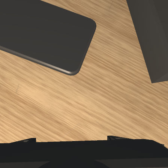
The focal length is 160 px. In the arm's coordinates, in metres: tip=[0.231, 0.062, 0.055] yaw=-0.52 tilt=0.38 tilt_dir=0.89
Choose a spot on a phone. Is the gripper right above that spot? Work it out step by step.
Phone: pixel (32, 31)
Going straight down, the gripper lands at: (71, 141)
Offset right in the image ≈ -0.041 m
Offset up in the image ≈ 0.123 m
Image right, in the arm's axes = (cos(yaw), sin(yaw)) = (cos(-0.52), sin(-0.52)) = (0.868, -0.497)
Image up, in the arm's axes = (-sin(yaw), cos(yaw)) = (0.497, 0.868)
Move = offset right · image right + offset up · image up = -0.041 · (0.868, -0.497) + 0.123 · (0.497, 0.868) = (0.026, 0.127) m
Target = tip + move = (0.231, 0.062) + (0.026, 0.127) = (0.257, 0.189) m
Length of the move = √(0.026² + 0.127²) = 0.130 m
Lined up (within 0.02 m)? 0.130 ≥ 0.02, so no
